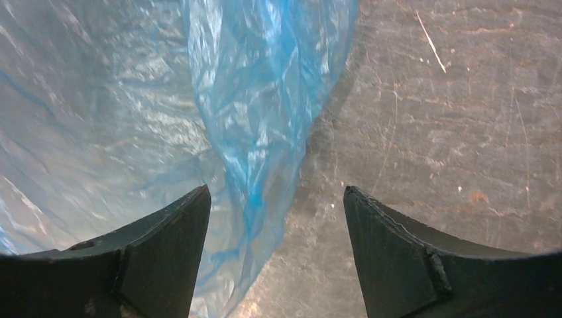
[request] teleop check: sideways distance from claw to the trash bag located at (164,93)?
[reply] Left 4.4 inches.
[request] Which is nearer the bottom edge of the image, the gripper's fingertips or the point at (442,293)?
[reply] The point at (442,293).
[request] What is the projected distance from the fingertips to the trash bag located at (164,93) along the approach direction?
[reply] 5.8 inches.
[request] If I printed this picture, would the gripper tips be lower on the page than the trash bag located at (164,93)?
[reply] Yes.
